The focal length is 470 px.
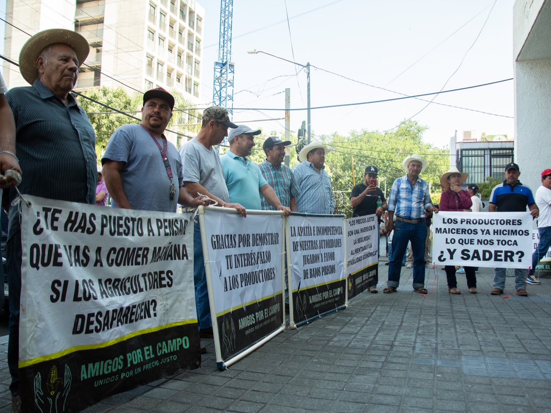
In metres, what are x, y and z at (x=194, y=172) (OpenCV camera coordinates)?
(-0.75, -0.32, 4.44)

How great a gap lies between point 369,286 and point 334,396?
436 cm

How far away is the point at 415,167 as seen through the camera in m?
7.46

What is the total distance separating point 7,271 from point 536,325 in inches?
194

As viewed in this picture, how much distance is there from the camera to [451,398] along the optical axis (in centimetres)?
293

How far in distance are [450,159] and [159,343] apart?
160ft

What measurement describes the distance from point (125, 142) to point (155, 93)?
0.55 metres

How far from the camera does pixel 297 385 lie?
10.4 feet

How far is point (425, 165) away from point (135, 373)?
21.0 ft

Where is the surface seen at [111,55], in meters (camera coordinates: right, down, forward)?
(-16.35, -15.10, 47.75)

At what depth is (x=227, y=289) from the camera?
12.4 ft

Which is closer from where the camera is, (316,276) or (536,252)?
(316,276)

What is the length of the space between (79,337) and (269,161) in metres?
3.84

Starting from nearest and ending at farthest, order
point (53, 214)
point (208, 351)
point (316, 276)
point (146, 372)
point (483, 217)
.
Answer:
point (53, 214), point (146, 372), point (208, 351), point (316, 276), point (483, 217)

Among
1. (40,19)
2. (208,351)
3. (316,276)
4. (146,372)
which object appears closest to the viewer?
(146,372)

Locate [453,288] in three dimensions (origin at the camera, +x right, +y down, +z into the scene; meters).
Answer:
(2.80, 1.30, 7.41)

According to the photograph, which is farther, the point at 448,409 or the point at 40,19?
the point at 40,19

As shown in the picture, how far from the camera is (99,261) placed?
2820 mm

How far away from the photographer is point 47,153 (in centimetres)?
285

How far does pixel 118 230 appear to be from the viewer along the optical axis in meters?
2.96

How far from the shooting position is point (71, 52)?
10.3ft

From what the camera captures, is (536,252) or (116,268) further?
(536,252)

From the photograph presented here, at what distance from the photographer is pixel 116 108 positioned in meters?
29.3
